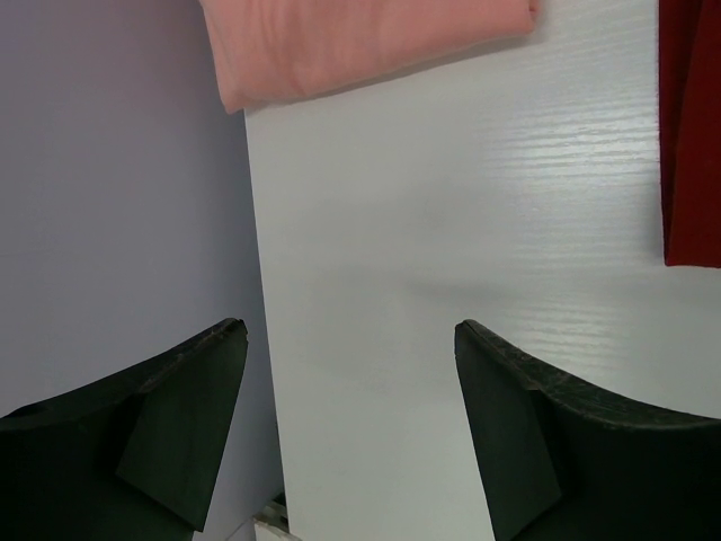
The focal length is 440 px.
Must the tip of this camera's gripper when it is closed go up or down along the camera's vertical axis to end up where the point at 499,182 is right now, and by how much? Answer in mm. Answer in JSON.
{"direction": "up", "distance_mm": 64}

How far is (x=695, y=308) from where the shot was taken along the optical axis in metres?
0.185

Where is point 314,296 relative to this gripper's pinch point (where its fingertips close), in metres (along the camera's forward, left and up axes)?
(0.161, 0.028, 0.002)

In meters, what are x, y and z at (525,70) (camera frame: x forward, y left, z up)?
(0.207, -0.077, 0.098)

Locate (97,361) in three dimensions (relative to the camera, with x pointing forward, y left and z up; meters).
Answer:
(0.281, 0.171, -0.054)

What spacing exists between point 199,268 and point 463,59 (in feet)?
0.765

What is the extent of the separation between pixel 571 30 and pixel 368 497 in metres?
0.307

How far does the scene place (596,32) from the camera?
0.189 meters

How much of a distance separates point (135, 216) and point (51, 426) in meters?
0.264

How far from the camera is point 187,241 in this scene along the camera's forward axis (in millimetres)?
325

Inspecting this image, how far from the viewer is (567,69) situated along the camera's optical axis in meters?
0.197

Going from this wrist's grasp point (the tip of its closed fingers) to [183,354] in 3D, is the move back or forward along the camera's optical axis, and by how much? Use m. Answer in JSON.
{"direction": "back", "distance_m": 0.042}

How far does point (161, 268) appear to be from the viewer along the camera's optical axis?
31.1 centimetres

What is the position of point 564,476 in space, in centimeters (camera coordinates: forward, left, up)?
(6.7, -3.1, -3.1)

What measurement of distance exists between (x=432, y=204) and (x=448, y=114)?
1.90 inches

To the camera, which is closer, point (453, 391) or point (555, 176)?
point (555, 176)

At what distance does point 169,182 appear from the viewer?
0.310 metres

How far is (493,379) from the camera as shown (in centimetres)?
10.3

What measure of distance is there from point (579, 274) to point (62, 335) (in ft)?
0.958

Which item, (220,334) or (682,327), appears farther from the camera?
(682,327)

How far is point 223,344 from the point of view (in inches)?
5.13

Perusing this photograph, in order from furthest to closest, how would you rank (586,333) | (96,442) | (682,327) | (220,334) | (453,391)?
1. (453,391)
2. (586,333)
3. (682,327)
4. (220,334)
5. (96,442)

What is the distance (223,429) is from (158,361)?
37 mm

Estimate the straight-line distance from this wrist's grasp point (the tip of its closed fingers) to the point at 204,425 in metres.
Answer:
0.055

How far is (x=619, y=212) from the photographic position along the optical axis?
0.196m

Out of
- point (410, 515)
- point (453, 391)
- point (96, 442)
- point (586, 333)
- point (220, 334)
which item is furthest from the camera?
point (410, 515)
